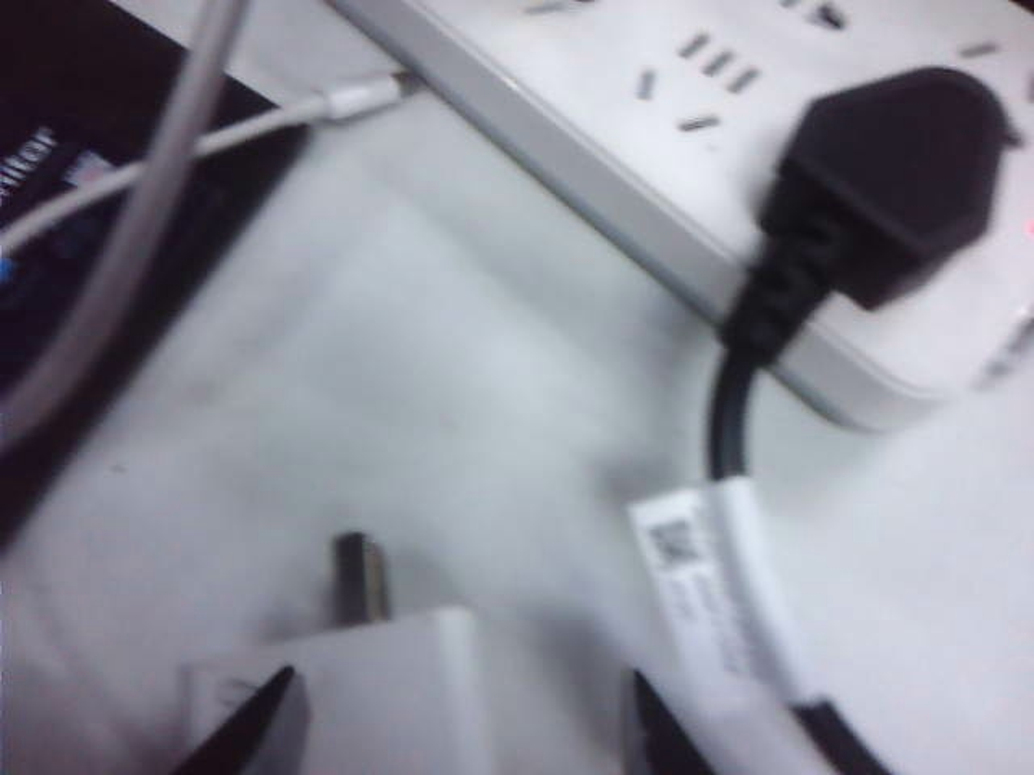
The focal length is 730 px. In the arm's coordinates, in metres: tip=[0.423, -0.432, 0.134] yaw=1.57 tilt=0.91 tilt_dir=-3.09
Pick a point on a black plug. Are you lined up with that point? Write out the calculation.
Black plug: at (879, 186)
Going straight down, the gripper lands at: (468, 684)
Gap right in the picture: about 0.061 m
Gap up in the picture: about 0.071 m
Picture right, in the arm's axes = (cos(yaw), sin(yaw)) = (cos(1.57), sin(1.57)) = (0.001, 1.000)
Picture up, in the arm's axes = (-sin(yaw), cos(yaw)) = (-1.000, 0.001)
Move = gap right * picture right + gap up * picture up = 0.061 * (0.001, 1.000) + 0.071 * (-1.000, 0.001) = (-0.071, 0.061) m
Goal = tip + move = (0.423, -0.432) + (-0.071, 0.061) = (0.352, -0.371) m
Length of the move = sqrt((-0.071)^2 + 0.061^2) = 0.094 m
Lined up (within 0.02 m)? 0.094 >= 0.02, so no
